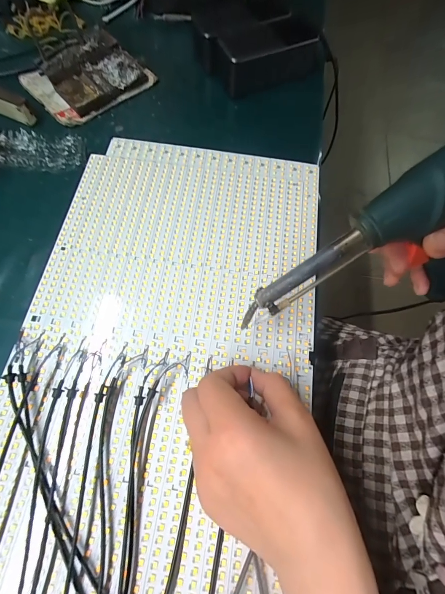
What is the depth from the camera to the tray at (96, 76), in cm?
39.6
